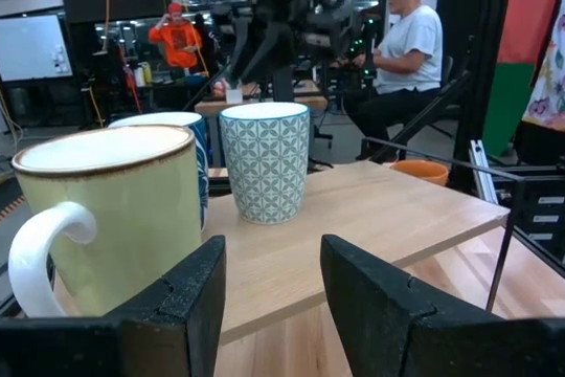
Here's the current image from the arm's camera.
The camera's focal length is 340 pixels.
After mirroring the image left-to-right, is the cream mug located at (108, 182) on the right or left side?
1: left
2: right

2

Right or left: which direction should I push the pale handle to widen its gap from the photo's centre line?
1: left
2: right

1

Looking at a transparency of this image from its reverse side, is the cream mug located at (108, 182) to the right or left?
1: left
2: right

2

In a left-right flipped copy of this picture, which side would the patterned mug located at (264, 127) be on relative to the pale handle, right or left?
1: right
2: left

2

In a top-to-bottom list of what's in the photo, would the pale handle be placed after the patterned mug located at (264, 127)?
1: no
2: yes

2

